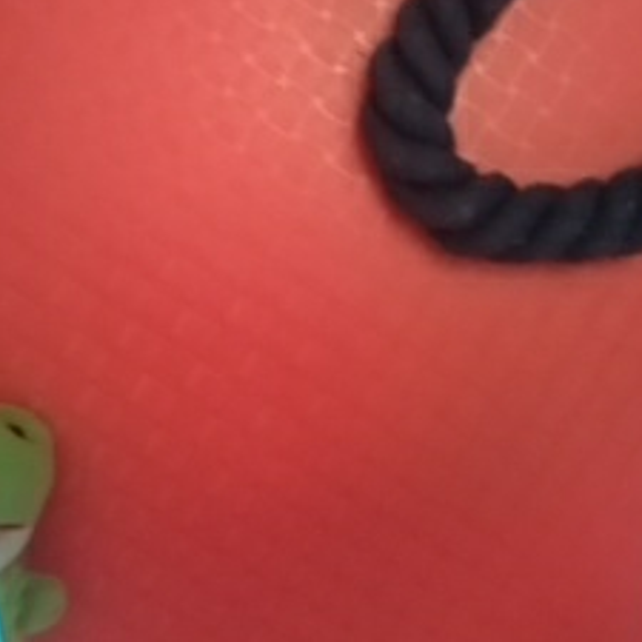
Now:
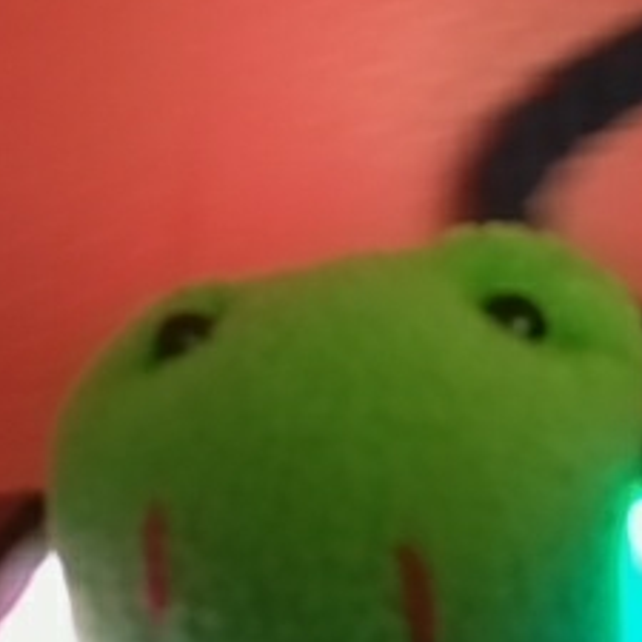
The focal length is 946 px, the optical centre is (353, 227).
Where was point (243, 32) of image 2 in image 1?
[131, 69]
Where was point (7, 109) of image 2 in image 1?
out of view
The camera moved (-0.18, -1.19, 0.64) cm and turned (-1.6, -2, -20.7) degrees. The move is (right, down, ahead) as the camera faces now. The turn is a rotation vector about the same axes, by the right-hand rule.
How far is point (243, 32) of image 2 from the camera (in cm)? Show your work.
Same point in image 1: (131, 69)
Lens distortion: small
Corrected for the turn = (131, 69) rotated by (1.6, 2, 20.7) degrees = (238, -19)
Parallax in y = -19 − 32 = -51 px
Pixels from centre = -19 − 227 = -246 px
Depth = (focal length × move down − pixels from centre × move ahead) / parallax = (946 × (-1.19) − (-246) × 0.64) / (-51) = (-1125.74 − (-157.44)) / (-51) = -968.3 / (-51) = 19.0 cm
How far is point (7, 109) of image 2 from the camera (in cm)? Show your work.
Same point in image 1: out of view, so can't triangulate
Depth by eye ≈ 18.7 cm
